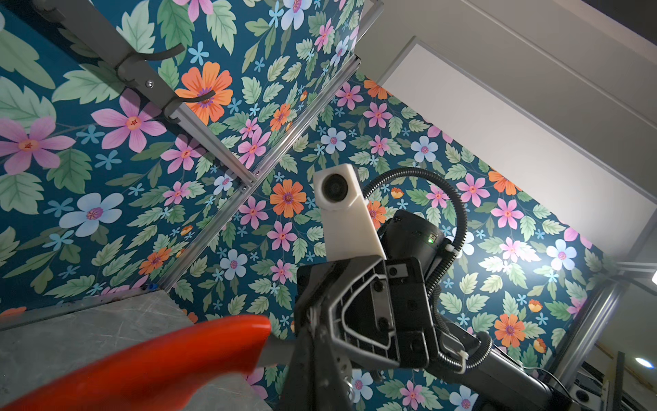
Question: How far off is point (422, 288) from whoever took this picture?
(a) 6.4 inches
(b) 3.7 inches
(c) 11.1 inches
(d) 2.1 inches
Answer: (a) 6.4 inches

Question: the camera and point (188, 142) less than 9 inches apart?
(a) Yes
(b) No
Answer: (b) No

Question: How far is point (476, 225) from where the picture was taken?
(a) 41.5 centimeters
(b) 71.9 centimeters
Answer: (b) 71.9 centimeters

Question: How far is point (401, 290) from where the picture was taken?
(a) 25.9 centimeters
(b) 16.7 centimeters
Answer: (b) 16.7 centimeters

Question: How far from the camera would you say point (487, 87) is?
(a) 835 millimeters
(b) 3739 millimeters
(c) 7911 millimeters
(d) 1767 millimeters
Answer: (a) 835 millimeters

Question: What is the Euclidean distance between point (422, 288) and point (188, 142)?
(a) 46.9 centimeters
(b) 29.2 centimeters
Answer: (a) 46.9 centimeters

